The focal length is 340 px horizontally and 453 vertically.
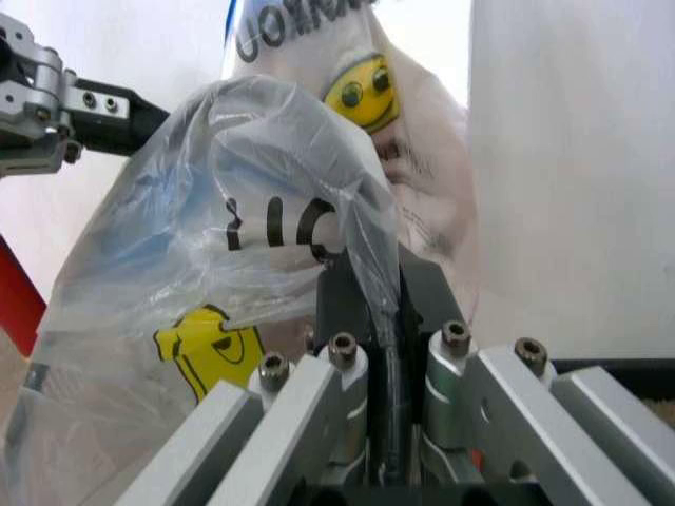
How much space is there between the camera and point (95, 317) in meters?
0.166

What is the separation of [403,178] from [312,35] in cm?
15.6

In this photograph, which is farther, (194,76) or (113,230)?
(194,76)

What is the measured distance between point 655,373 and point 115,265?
1.912 ft

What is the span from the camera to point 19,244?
2.289 ft

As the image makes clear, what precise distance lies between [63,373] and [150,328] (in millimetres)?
51

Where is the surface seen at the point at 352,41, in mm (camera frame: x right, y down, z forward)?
(20, -172, 364)

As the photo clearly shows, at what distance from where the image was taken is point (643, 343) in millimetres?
417

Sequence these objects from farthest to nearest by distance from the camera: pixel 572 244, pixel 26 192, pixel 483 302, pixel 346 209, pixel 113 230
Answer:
pixel 26 192
pixel 483 302
pixel 572 244
pixel 113 230
pixel 346 209

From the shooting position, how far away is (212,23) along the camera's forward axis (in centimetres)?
40.3

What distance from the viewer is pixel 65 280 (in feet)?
0.579

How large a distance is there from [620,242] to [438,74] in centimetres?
27.7

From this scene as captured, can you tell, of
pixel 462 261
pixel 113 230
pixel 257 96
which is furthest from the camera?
pixel 462 261

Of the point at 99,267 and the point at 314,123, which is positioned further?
the point at 99,267

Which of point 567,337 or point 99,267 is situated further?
point 567,337

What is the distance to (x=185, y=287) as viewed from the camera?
15.0 cm

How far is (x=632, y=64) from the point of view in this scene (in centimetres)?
31.1

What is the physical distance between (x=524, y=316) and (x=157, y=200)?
1.475 feet

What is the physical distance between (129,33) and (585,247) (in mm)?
595

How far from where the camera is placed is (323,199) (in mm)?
117

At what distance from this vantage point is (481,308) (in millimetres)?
462

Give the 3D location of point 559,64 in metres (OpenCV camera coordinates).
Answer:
(0.218, -0.139, 0.327)

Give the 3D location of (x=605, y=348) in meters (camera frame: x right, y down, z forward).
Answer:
(0.349, 0.089, 0.434)
